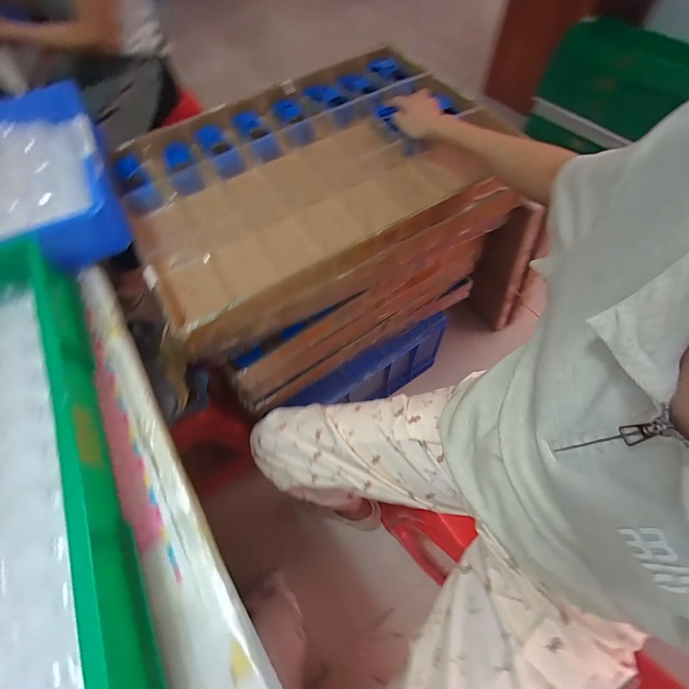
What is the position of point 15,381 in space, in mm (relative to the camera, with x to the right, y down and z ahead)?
(-360, 40, 366)

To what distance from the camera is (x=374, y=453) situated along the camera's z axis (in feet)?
1.885

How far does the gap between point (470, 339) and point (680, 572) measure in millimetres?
1073

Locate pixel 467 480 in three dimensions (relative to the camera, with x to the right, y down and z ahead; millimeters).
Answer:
(170, 188, 463)

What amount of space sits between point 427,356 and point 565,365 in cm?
87.5

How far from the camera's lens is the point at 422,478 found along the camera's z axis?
1.796 feet

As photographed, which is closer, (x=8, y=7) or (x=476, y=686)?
(x=476, y=686)

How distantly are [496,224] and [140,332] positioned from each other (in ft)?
2.528

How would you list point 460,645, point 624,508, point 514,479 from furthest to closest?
point 460,645 → point 514,479 → point 624,508

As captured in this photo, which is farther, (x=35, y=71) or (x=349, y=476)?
(x=35, y=71)

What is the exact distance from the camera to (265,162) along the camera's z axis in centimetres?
63.5

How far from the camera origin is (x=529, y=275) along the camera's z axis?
36.31 inches

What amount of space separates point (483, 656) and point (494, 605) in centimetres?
5.9

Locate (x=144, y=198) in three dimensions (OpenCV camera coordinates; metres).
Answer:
(-0.348, -0.255, 0.583)

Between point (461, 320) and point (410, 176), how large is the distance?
73.2cm

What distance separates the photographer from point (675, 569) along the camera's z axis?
21.4 cm

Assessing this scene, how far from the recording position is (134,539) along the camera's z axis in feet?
1.074

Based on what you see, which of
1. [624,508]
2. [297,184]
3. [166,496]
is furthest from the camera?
[297,184]

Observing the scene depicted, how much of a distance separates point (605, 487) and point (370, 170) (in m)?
0.576

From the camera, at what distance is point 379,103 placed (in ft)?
2.209

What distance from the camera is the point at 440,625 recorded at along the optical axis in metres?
0.489

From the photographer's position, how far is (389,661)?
0.821 metres

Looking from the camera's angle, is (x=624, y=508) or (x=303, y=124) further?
(x=303, y=124)
